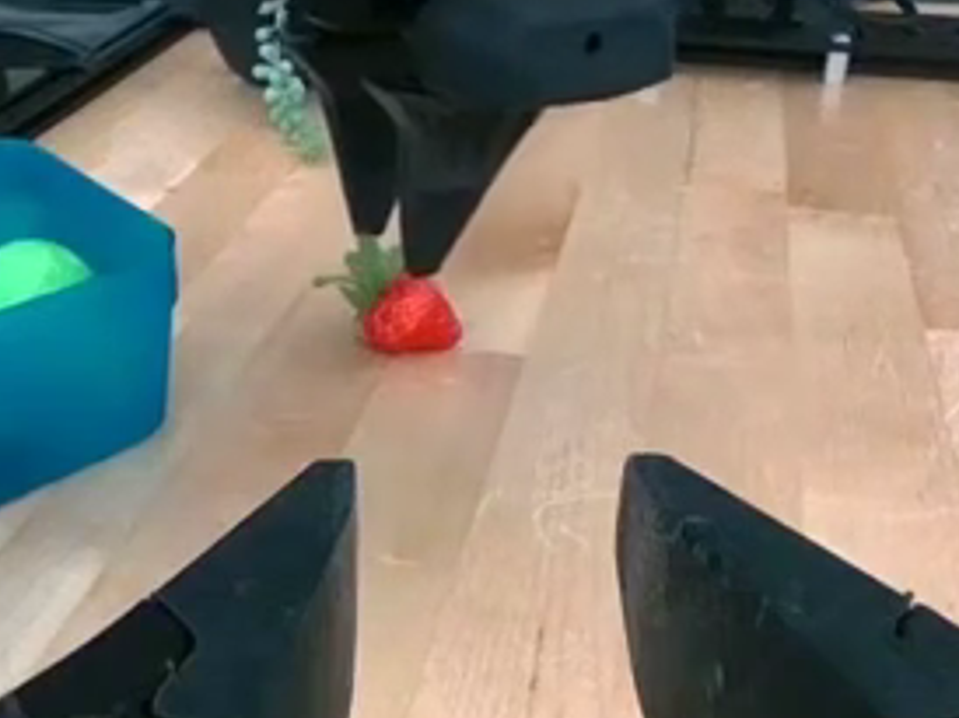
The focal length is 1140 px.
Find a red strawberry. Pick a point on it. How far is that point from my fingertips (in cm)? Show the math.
Where the fingertips would meet: pixel (480, 518), depth ≈ 11.0 cm
Red strawberry: pixel (407, 320), depth ≈ 40.1 cm
Forward = object depth - fingertip depth = 40.1 - 11.0 = 29.1 cm
Right of the fingertips ≈ 0.1 cm
Down from the fingertips ≈ -1.9 cm
Distance = √(forward² + right² + down²) = √(29.1² + 0.1² + (-1.9)²) = 29.2 cm
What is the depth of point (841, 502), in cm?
33.2
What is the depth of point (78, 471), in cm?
35.0
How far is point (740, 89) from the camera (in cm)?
64.0
